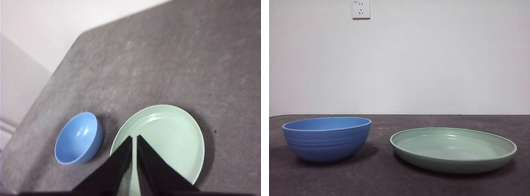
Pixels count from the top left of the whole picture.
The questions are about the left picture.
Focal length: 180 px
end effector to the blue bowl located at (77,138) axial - 0.328 metres.
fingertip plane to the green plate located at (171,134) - 0.221 metres.
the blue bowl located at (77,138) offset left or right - Left 0.153 metres.
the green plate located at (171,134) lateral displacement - Right 0.076 metres.
